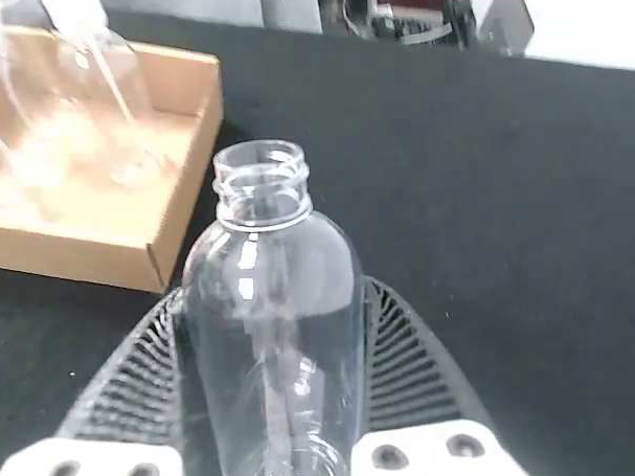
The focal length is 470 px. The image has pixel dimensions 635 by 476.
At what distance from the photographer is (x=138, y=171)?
1.043 feet

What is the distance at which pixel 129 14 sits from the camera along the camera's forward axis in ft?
1.380

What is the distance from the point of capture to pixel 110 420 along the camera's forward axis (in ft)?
0.279

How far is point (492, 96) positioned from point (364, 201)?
14.8cm

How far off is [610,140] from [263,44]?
28.0 cm

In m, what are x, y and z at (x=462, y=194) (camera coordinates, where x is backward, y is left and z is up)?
(-0.320, -0.097, 0.029)

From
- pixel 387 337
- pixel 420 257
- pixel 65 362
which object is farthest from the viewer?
pixel 420 257

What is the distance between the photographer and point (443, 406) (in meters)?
0.087

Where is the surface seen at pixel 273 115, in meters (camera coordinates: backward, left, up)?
(-0.354, 0.033, 0.092)

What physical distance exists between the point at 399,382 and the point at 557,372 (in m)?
0.204

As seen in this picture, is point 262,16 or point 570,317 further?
point 262,16

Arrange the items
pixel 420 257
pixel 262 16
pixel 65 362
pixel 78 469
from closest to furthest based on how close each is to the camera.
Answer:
pixel 78 469 → pixel 65 362 → pixel 420 257 → pixel 262 16

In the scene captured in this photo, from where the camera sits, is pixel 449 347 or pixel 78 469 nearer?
pixel 78 469

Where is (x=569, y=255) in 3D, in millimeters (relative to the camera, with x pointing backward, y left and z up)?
(-297, -154, -11)

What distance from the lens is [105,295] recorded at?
0.271 metres

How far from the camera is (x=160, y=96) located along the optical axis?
337 millimetres

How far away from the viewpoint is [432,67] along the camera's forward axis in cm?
39.1

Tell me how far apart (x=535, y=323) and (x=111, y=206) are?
0.871ft

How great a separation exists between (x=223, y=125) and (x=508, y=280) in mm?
221

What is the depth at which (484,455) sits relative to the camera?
7.6 centimetres

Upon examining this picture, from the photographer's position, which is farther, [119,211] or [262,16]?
[262,16]

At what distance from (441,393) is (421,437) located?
0.041 ft

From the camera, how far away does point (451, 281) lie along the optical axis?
284mm
